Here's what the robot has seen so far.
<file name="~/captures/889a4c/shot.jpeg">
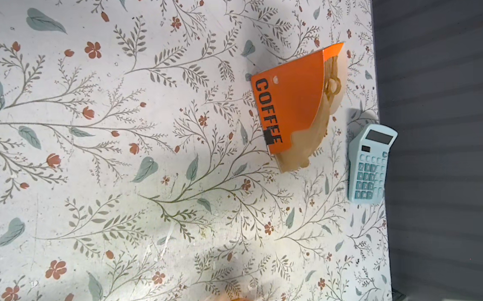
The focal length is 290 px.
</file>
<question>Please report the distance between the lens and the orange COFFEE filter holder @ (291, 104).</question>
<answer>0.383 m</answer>
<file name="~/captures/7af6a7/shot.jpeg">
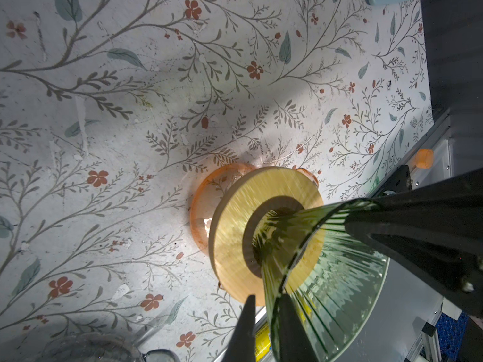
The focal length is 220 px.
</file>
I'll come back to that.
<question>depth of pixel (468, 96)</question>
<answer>0.415 m</answer>
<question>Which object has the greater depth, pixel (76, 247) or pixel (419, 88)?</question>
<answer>pixel (419, 88)</answer>
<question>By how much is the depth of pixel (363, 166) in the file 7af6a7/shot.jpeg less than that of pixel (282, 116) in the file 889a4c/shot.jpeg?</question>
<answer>0.058 m</answer>
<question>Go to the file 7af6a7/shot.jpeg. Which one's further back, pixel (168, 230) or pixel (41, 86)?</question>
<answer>pixel (168, 230)</answer>
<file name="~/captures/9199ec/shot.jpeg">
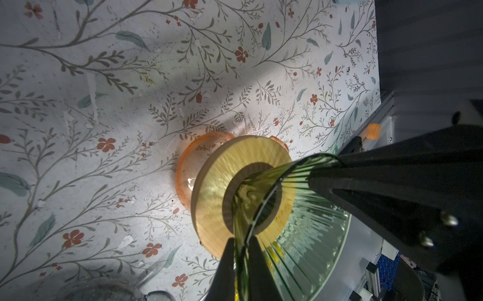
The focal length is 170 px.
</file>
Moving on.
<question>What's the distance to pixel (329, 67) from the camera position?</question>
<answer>0.319 m</answer>
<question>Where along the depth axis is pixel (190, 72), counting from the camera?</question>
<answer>0.191 m</answer>
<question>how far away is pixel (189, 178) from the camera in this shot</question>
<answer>0.209 m</answer>
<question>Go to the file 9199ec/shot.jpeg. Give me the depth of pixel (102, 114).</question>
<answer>0.156 m</answer>
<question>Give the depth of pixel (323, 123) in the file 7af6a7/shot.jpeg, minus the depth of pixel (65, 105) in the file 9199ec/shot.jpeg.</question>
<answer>0.150 m</answer>
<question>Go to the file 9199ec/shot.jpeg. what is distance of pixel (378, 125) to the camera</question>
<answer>0.434 m</answer>
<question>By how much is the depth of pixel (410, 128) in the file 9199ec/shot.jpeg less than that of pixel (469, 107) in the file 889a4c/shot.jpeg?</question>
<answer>0.121 m</answer>
